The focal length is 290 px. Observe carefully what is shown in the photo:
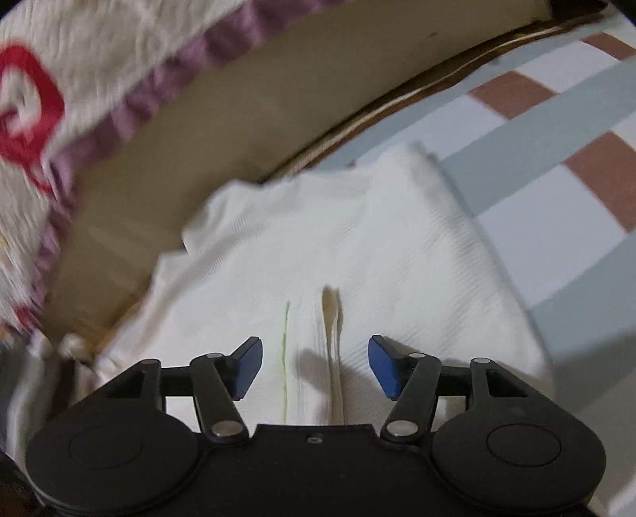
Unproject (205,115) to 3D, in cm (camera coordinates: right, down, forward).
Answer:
(-11.5, -16.9, 26.8)

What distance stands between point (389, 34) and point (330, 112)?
0.116m

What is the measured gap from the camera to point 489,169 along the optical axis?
195mm

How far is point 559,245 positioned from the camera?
0.462 feet

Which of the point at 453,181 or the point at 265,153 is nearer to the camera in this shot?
the point at 453,181

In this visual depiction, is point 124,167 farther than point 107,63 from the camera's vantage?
Yes

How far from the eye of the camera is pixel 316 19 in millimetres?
210

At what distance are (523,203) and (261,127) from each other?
10.45 inches

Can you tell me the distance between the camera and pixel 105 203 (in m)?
0.309

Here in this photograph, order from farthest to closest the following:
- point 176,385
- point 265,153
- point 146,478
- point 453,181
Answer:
1. point 265,153
2. point 453,181
3. point 176,385
4. point 146,478

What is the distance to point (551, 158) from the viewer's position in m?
0.162

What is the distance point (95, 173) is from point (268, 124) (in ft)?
0.707

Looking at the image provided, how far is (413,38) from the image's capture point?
232mm

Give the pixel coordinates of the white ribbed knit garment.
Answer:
[358,255]

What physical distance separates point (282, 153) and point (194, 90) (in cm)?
12.7

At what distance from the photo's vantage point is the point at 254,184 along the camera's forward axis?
349 mm

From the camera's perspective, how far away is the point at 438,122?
246 millimetres

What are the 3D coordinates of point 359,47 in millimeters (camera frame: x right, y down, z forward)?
(46, -234, 239)
